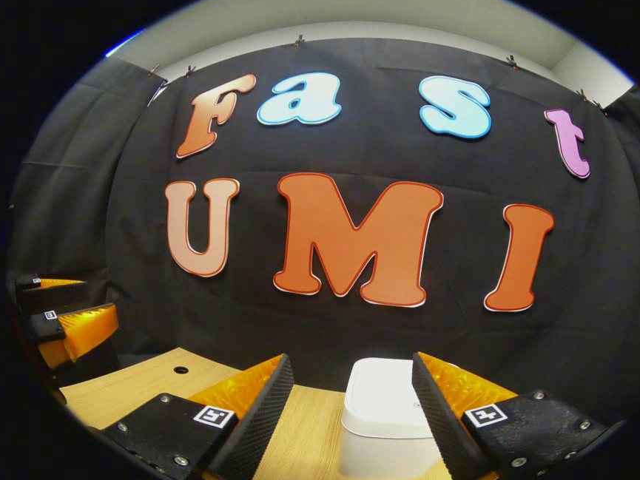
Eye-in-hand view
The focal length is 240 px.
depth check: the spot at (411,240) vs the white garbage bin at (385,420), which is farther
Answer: spot at (411,240)
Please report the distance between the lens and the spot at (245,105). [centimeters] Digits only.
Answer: 53.8
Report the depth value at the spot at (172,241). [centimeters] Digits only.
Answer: 61.4
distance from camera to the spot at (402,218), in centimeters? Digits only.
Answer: 45.5
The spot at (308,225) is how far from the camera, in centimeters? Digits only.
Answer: 50.1
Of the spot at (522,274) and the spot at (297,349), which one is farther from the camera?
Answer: spot at (297,349)
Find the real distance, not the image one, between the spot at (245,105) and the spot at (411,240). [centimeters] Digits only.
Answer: 59.4
